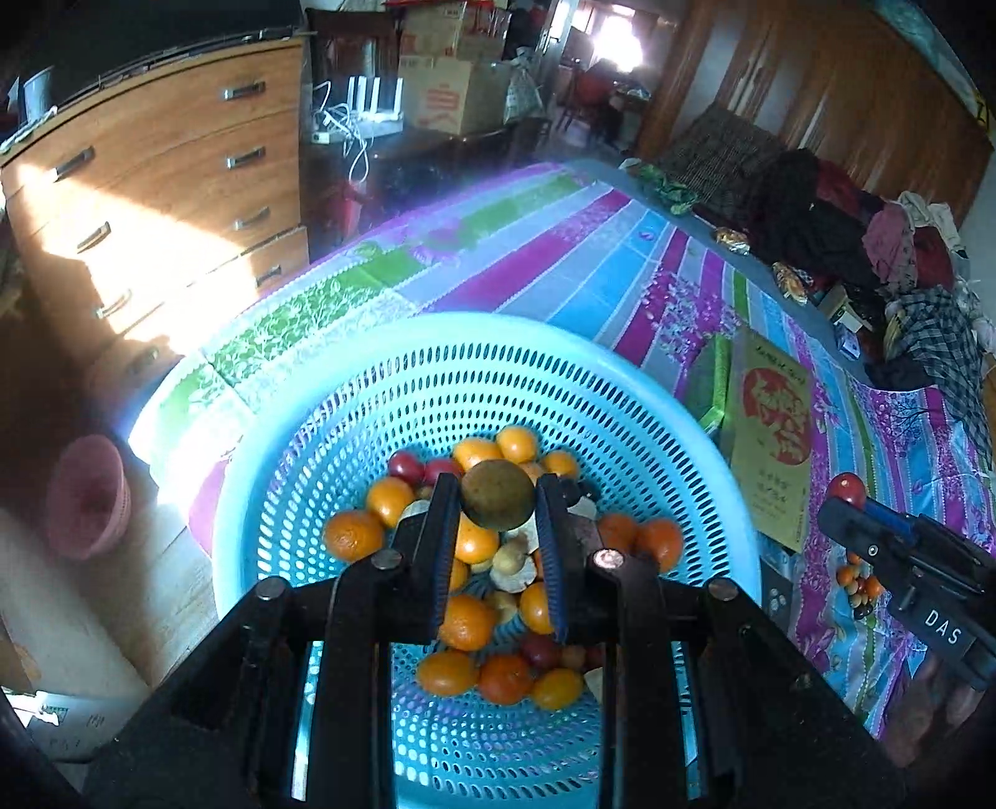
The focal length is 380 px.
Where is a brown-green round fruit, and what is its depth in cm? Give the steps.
Pixel: (497, 495)
Opposite edges: (495, 458), (501, 531)
Span in pixels = sqrt((501 - 495)**2 + (531 - 458)**2) = 73 px
True span ~ 2.3 cm
Depth = focal length * true span / span in pixels = 380 * 2.3 / 73 = 12.0 cm
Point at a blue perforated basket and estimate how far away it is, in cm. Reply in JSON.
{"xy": [399, 399], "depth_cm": 28.0}
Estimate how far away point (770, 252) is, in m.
1.236
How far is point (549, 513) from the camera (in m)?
0.101
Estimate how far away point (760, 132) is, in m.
1.161
